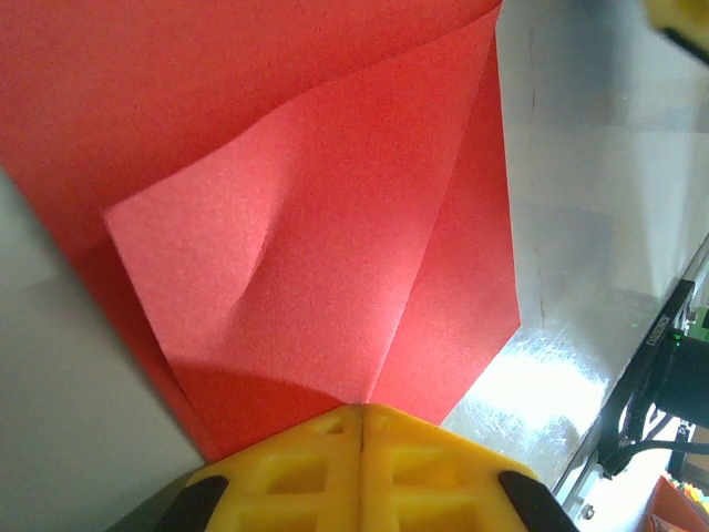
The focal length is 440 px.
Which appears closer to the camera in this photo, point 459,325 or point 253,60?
point 253,60

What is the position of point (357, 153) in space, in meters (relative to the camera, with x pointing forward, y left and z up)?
(0.078, 0.000, 0.020)

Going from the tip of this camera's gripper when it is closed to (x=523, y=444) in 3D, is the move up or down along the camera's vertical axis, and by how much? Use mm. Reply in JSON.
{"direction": "down", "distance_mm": 39}

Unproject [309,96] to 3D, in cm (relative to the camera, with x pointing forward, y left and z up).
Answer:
(6.8, 0.7, 2.6)

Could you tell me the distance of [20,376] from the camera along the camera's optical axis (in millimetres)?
49

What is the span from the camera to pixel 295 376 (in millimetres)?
78

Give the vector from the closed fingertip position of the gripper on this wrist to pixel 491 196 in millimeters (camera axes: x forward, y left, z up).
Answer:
(21, -34, 53)

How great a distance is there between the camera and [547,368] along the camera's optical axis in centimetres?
17.8

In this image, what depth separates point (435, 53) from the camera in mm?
87

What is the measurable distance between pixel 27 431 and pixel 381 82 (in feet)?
0.241

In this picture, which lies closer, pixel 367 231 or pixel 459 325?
pixel 367 231

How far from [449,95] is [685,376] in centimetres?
32.7

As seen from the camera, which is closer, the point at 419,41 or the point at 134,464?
the point at 134,464

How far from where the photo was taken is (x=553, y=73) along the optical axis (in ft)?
0.410

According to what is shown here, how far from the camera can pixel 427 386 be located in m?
0.112

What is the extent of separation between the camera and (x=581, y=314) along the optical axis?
0.637 feet

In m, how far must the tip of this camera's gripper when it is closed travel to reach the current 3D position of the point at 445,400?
0.037

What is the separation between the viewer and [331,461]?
69 mm

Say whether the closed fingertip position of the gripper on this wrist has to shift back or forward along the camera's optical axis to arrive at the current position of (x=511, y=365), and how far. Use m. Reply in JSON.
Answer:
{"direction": "forward", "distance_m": 0.057}

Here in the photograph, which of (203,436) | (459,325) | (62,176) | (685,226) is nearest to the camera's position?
(62,176)

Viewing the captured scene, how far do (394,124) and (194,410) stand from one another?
0.061 m

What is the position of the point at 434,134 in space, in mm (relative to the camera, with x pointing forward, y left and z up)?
(92, -17, 28)

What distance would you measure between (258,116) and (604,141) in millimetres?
154

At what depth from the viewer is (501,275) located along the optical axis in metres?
0.128

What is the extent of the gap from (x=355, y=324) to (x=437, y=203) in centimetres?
3.3

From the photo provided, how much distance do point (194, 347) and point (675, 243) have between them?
1.213 feet

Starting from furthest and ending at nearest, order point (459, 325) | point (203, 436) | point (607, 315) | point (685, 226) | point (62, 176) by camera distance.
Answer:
point (685, 226), point (607, 315), point (459, 325), point (203, 436), point (62, 176)
